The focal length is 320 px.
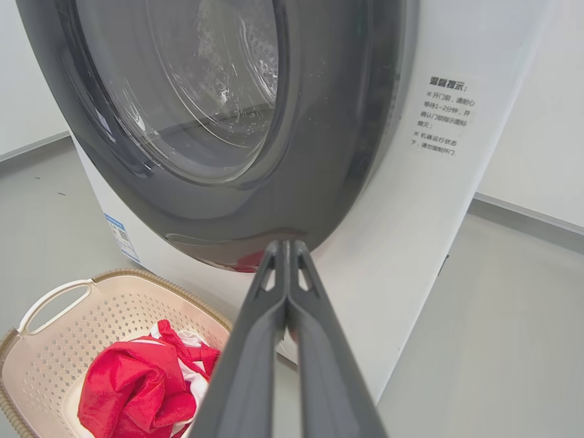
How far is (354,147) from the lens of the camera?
220 millimetres

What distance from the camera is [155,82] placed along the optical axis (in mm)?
412

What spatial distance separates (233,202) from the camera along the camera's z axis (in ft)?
1.07

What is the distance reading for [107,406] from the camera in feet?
1.08

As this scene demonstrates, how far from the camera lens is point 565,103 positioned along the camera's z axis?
0.67m

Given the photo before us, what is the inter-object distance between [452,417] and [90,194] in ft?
3.50

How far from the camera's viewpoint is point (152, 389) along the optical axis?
345mm

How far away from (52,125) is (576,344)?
5.217 feet

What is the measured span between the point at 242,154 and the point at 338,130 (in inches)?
6.16

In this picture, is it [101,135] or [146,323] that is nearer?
[101,135]

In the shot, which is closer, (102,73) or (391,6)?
(391,6)

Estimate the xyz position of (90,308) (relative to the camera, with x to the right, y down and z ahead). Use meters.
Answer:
(-0.321, 0.141, 0.466)

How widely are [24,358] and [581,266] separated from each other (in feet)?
3.61

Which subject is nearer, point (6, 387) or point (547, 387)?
point (6, 387)

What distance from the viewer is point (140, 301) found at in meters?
0.50

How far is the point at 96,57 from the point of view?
1.313 ft

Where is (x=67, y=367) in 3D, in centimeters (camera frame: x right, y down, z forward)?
(-34.9, 23.0, 44.2)

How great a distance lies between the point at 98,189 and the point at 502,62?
23.05 inches

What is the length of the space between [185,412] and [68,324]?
239 millimetres

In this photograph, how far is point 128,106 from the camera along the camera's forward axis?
422 mm

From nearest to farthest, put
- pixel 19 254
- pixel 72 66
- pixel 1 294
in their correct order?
pixel 72 66
pixel 1 294
pixel 19 254

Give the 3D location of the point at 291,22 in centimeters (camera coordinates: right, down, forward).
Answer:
(-0.1, -12.5, 20.9)

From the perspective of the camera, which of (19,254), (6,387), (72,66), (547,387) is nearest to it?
(6,387)
